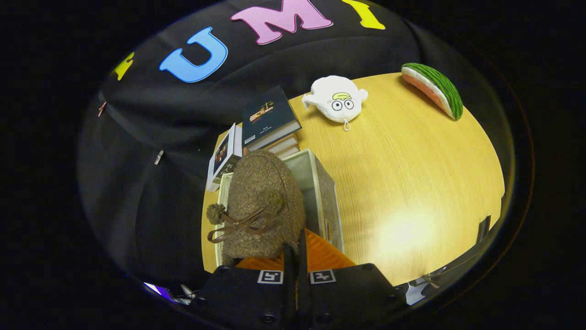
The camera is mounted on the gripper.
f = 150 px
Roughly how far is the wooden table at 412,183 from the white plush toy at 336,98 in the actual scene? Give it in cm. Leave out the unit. 31.7
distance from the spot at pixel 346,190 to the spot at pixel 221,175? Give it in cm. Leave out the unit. 41.1
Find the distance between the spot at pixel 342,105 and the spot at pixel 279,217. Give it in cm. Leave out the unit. 37.3
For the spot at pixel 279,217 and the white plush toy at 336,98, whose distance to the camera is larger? white plush toy at 336,98
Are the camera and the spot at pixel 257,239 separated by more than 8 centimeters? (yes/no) yes
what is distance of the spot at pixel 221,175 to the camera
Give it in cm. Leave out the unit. 48.1
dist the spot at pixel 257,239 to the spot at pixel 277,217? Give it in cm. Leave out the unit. 2.7
